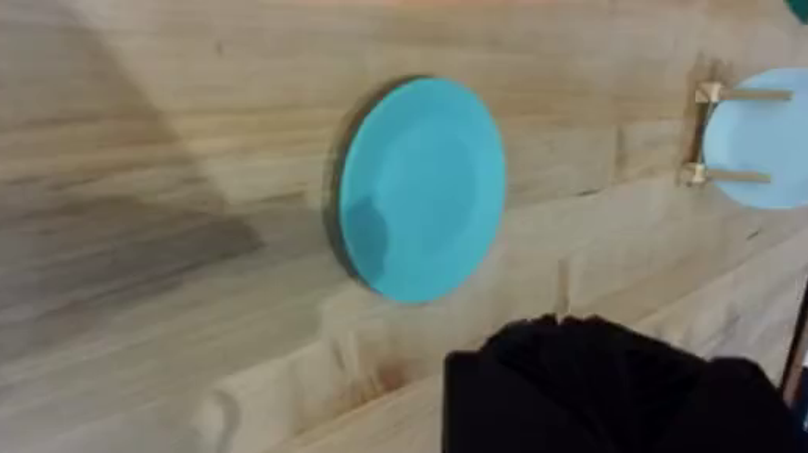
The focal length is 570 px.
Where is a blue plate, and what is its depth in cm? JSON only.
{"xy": [424, 171], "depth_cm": 28.9}
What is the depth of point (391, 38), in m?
0.261
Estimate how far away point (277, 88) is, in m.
0.230
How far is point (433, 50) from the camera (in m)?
0.280
